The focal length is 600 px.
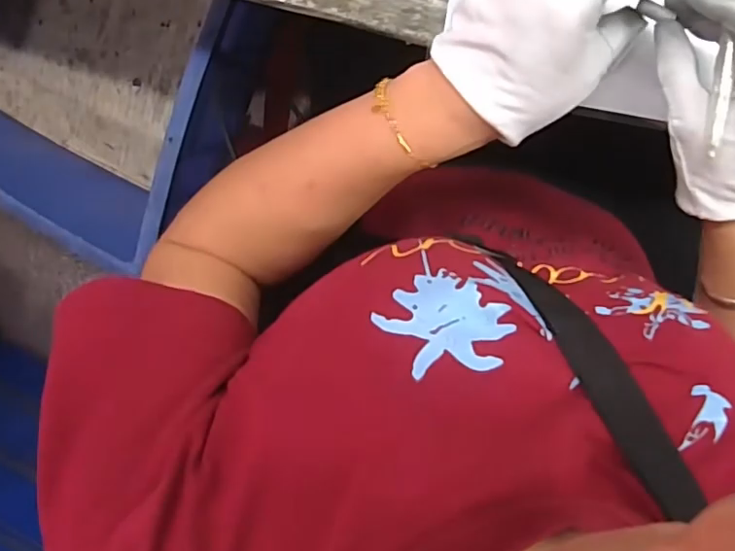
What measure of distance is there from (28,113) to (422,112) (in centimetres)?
80.3

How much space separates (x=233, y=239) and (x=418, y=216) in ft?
0.391

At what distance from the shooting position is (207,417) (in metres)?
0.209

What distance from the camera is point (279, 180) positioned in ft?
1.035

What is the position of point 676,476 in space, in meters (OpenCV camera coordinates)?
(0.114, 0.083, 0.201)

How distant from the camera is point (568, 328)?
243 millimetres

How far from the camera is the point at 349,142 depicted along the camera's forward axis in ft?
0.974

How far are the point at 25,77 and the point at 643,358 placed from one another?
0.938m

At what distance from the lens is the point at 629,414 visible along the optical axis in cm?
21.6

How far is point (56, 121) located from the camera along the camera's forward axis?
2.624 feet

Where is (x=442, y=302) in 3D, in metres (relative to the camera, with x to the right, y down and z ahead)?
(0.029, 0.011, 0.229)

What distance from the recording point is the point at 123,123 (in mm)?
767

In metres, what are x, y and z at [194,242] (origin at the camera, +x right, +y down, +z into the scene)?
(-0.101, -0.016, 0.337)

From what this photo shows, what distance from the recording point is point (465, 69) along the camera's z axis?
0.259 meters

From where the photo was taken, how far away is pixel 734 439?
21.0 cm
